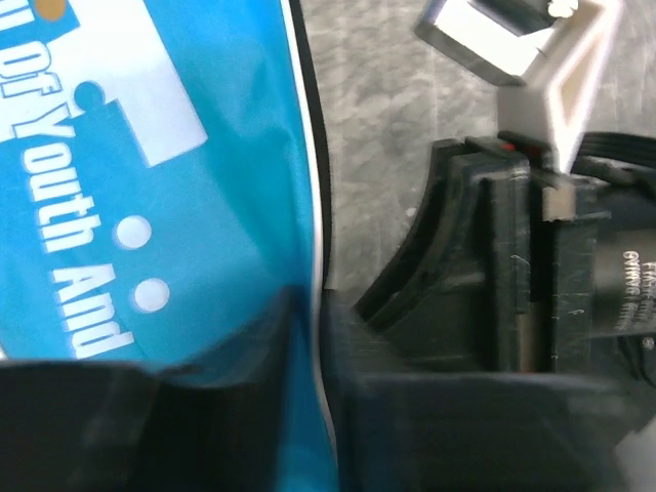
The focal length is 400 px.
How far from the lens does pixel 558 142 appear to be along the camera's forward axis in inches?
4.61

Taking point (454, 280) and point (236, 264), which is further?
point (236, 264)

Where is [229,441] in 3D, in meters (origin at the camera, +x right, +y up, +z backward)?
(-0.014, -0.027, -0.056)

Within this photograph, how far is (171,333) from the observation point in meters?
0.161

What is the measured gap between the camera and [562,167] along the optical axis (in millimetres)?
117

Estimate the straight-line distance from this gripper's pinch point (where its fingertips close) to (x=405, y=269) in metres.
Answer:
0.044

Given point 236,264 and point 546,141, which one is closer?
point 546,141

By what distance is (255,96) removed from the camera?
0.159m

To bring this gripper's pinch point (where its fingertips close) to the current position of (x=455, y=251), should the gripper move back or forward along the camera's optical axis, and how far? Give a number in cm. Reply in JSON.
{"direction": "back", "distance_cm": 2.4}

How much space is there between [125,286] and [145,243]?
0.019m

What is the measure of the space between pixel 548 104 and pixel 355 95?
0.155 meters

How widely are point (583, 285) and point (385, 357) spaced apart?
2.84 inches

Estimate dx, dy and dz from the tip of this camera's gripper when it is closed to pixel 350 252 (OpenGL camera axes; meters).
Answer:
(0.020, 0.015, -0.092)

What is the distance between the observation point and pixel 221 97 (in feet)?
0.536

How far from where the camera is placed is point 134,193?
163 mm

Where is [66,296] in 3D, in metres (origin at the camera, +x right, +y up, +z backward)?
(-0.104, -0.019, -0.159)

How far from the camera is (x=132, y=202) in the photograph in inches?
6.42

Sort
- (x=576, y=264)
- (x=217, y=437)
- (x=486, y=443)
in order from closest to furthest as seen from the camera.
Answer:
1. (x=486, y=443)
2. (x=217, y=437)
3. (x=576, y=264)

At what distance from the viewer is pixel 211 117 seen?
0.165 meters

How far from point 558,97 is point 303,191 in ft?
0.282

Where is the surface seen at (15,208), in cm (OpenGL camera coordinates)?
(-12.3, 1.6, -15.7)

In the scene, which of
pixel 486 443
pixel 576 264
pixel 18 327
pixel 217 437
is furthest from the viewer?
pixel 18 327

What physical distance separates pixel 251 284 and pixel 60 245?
0.258 ft

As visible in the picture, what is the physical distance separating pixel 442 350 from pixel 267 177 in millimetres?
93

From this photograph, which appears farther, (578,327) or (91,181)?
(91,181)

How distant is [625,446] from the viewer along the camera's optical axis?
34.1 cm

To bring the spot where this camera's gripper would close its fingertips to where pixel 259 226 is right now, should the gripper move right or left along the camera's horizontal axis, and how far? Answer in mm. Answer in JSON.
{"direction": "left", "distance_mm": 21}
